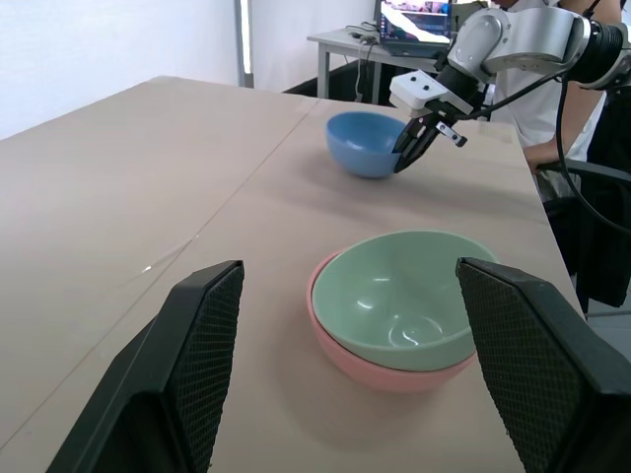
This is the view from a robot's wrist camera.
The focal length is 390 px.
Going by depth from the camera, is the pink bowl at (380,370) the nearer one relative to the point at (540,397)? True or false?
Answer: False
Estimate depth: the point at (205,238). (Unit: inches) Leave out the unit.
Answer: 16.6
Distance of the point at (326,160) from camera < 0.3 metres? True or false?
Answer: False
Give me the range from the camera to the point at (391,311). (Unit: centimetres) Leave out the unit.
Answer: 33.6
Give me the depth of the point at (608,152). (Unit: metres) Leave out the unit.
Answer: 0.914
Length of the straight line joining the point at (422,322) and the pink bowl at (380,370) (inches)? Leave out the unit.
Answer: 4.2
